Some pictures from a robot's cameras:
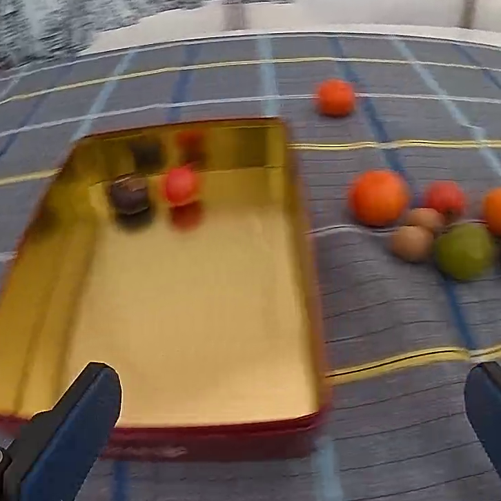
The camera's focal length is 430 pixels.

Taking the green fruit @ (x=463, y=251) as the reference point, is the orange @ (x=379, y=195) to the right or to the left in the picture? left
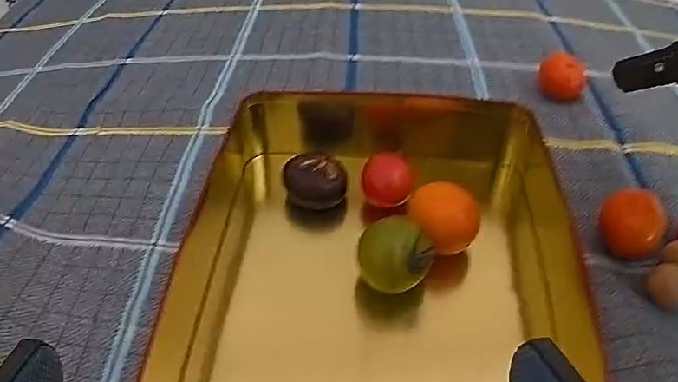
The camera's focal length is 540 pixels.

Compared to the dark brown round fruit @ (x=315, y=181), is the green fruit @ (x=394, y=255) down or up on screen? down
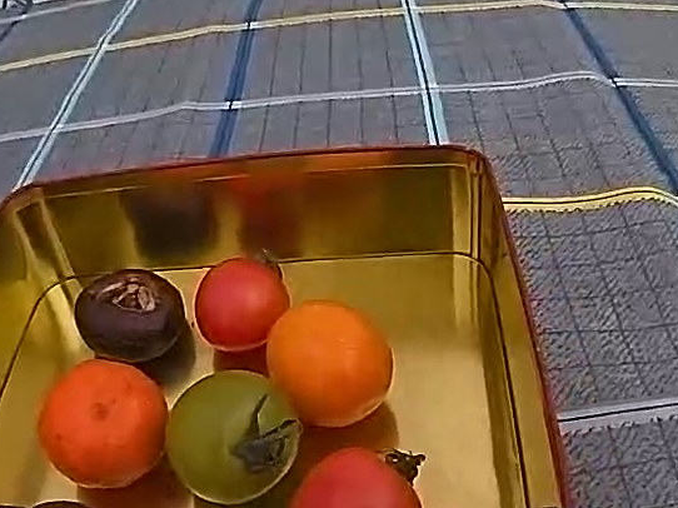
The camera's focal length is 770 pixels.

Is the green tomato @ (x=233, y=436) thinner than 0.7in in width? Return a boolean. false
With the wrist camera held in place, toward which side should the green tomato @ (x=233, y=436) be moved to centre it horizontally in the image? right
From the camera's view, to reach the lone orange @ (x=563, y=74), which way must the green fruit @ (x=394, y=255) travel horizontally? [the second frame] right
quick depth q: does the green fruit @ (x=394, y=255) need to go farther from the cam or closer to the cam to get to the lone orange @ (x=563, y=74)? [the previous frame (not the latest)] farther
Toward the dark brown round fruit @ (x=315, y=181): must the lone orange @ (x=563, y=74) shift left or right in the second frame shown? left
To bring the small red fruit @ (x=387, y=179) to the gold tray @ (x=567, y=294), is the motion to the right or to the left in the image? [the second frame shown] right
